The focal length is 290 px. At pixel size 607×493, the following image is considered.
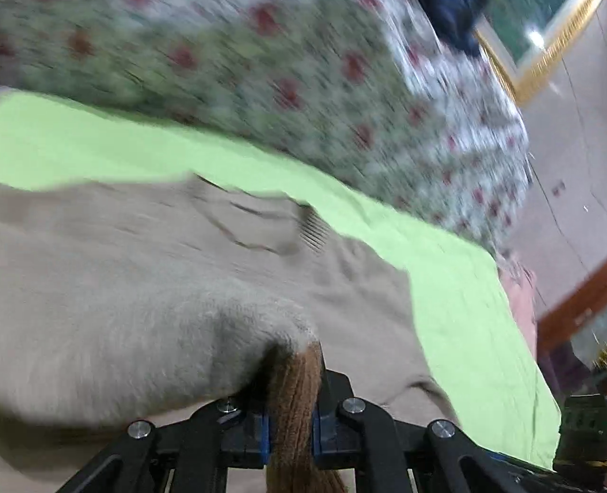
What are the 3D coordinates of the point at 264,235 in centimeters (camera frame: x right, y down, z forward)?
(-4.0, -1.2, 29.8)

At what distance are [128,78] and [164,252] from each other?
0.222 metres

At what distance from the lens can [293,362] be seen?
0.261 feet

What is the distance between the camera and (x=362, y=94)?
0.371m

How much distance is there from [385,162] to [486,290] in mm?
426

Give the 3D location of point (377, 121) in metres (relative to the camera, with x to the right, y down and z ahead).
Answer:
(0.115, -0.195, 0.414)

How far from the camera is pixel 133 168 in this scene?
0.837 ft

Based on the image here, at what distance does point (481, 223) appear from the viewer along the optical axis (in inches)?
28.51

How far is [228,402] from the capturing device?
0.075m

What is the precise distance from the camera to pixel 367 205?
496mm

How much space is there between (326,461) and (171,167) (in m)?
0.304

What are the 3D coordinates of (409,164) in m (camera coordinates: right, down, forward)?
(0.196, -0.153, 0.501)

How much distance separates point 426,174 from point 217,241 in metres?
0.446

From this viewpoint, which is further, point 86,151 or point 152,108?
point 152,108

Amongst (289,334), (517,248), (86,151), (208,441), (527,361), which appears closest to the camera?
(208,441)

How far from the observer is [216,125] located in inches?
13.82

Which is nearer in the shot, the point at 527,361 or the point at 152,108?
the point at 152,108

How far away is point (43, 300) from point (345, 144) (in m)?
0.427

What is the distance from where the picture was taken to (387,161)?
0.479 meters

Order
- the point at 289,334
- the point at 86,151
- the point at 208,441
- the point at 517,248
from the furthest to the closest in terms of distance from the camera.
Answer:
the point at 517,248, the point at 86,151, the point at 289,334, the point at 208,441

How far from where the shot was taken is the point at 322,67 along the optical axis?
32.7 cm

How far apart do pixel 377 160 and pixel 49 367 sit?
499 mm

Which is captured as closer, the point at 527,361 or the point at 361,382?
the point at 361,382
